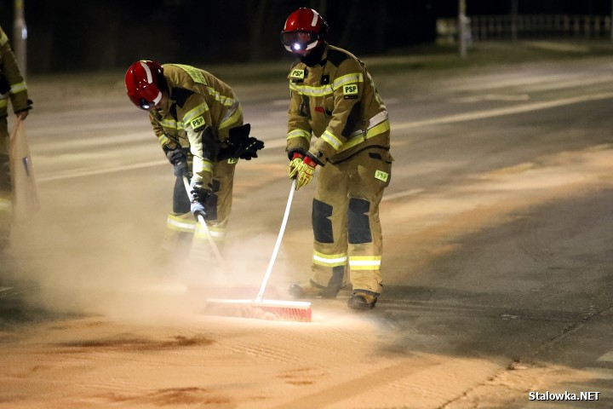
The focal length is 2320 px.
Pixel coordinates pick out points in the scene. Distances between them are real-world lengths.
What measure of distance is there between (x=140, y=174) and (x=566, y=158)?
19.3ft

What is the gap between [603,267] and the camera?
1706cm

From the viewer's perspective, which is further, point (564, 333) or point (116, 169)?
point (116, 169)

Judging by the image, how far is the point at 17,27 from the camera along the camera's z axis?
45.9 m

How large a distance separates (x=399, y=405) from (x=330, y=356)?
161 cm

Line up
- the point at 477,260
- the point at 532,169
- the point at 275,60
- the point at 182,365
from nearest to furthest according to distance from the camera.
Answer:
the point at 182,365
the point at 477,260
the point at 532,169
the point at 275,60

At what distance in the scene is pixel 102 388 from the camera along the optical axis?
1103 centimetres

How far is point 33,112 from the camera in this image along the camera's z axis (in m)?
42.4

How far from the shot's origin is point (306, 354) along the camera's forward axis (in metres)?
12.3

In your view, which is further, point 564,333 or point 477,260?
point 477,260

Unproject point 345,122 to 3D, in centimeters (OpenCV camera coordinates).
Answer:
(24, -50, 1412)

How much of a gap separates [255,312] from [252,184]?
11787 mm

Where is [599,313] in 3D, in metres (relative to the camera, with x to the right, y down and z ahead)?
(1.80, 0.67, 14.21)

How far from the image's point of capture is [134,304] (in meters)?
14.8

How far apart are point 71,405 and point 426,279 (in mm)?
6115

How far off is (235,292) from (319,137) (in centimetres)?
121

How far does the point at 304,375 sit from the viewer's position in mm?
11496

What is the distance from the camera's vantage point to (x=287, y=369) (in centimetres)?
1168

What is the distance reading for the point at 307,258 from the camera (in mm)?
17847

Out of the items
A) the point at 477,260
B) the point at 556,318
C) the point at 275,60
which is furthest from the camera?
the point at 275,60

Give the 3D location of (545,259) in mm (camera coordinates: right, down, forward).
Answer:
(1821, 419, 17661)

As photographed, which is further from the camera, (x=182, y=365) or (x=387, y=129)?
(x=387, y=129)

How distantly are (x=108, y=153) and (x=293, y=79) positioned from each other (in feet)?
53.7
